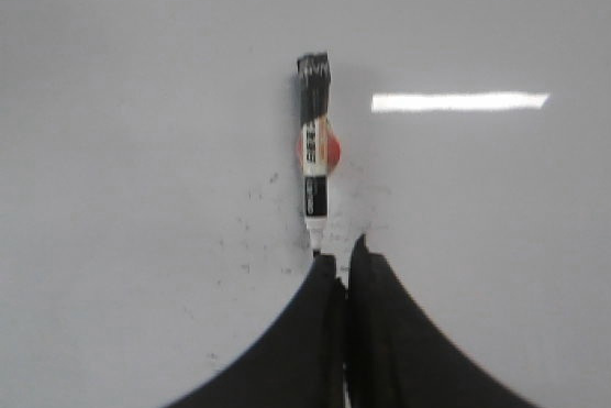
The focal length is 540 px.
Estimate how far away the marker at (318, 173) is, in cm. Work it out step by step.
True span: about 12.0 cm
Edge pixels: (313, 54), (321, 242)
Span in pixels = sqrt((321 - 313)^2 + (242 - 54)^2) = 188 px
Depth = focal length * true span / span in pixels = 540 * 12.0 / 188 = 34.5 cm
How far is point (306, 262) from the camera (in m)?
0.375
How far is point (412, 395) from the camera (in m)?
0.066
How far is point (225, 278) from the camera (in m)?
0.375
